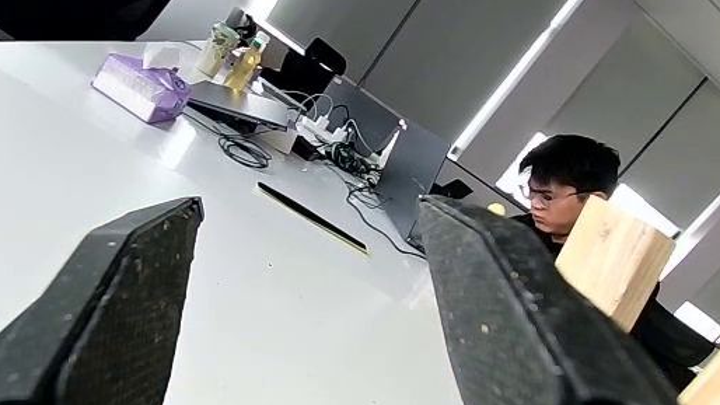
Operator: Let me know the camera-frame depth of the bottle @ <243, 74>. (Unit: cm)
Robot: 117.7 centimeters
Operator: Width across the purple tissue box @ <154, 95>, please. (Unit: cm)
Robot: 6.7 centimeters
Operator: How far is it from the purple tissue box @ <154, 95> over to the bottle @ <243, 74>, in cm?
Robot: 61.2 centimeters
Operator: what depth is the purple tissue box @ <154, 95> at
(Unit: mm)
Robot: 592 millimeters
